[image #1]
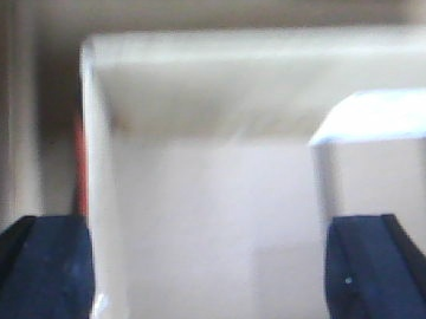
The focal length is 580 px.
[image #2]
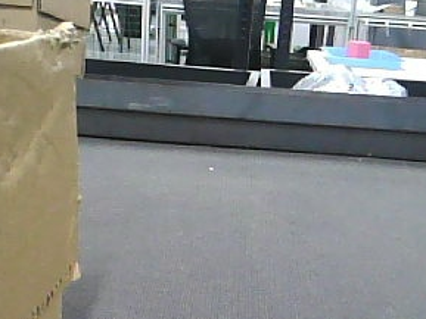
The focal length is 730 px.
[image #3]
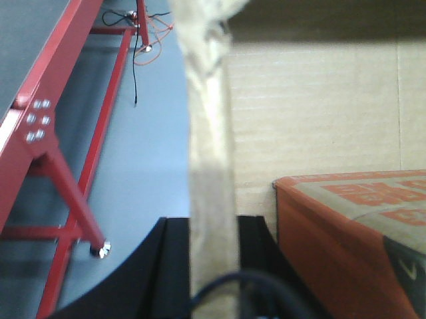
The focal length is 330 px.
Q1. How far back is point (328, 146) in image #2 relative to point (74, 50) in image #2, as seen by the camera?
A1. Approximately 58.9 centimetres.

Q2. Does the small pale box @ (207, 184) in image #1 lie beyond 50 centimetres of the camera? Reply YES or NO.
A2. NO

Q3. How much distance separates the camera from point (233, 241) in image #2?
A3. Point (233, 241) in image #2 sits about 65.8 centimetres away.

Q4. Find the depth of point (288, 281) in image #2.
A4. 58.1 centimetres from the camera.

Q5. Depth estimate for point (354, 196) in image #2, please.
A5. I'd estimate 80.7 centimetres.

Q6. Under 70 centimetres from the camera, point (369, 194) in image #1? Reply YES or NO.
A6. YES

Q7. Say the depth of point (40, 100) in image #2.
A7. Around 32.0 centimetres.

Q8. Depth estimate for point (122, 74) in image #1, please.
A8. Depth: 17.6 centimetres.

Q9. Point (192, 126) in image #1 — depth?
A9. It's about 26.5 centimetres away.

